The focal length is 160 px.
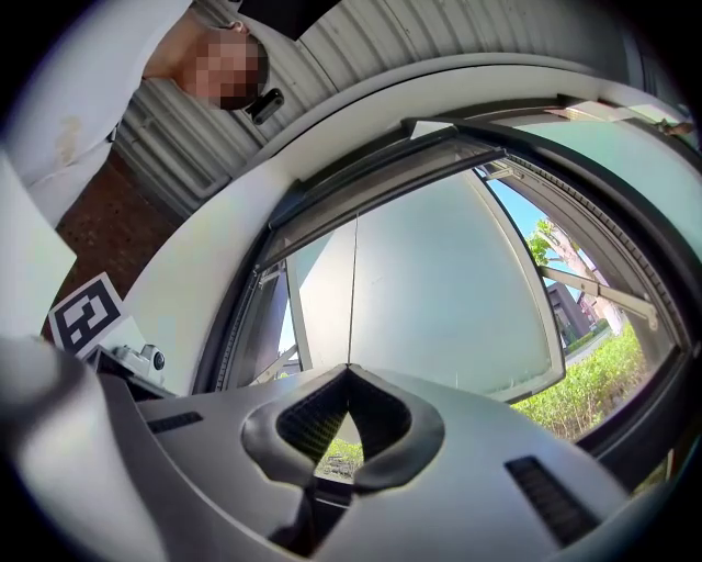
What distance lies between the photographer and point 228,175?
49.31 inches

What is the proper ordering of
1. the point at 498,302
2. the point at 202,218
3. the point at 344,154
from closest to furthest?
the point at 498,302
the point at 202,218
the point at 344,154

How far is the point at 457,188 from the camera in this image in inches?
18.19

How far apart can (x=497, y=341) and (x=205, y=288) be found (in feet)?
2.726

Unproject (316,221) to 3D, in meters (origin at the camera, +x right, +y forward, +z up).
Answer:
(-0.139, 0.648, 0.255)

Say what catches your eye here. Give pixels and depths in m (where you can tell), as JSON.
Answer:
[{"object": "bar", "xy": [373, 179], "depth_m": 0.522}, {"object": "cord", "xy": [352, 296]}]

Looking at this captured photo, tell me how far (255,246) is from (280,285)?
187 millimetres

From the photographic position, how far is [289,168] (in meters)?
1.071

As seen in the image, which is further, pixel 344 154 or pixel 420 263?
pixel 344 154

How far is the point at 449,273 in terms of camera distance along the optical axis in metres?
0.432

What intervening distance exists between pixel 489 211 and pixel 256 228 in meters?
0.900

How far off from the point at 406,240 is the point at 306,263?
0.400 metres

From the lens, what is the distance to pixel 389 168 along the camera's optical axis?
1.615 feet

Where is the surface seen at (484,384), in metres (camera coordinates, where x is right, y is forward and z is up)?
(0.350, 0.322, -0.265)

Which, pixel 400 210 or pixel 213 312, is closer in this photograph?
pixel 213 312

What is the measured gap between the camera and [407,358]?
16.98 inches

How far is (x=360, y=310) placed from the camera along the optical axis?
20.70 inches

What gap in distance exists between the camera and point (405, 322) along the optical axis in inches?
18.02
